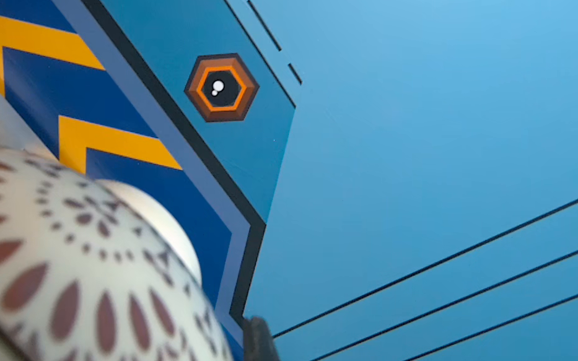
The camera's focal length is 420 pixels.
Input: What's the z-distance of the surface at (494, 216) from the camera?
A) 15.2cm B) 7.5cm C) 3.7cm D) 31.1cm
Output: D
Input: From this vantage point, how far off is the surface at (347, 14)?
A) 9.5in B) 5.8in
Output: A
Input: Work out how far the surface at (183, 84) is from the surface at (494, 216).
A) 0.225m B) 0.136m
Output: A
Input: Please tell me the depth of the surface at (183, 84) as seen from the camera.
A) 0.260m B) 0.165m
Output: A
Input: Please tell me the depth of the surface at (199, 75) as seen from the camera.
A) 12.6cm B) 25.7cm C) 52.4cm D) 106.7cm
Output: B
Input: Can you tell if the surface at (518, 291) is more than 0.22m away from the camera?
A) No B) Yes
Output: B
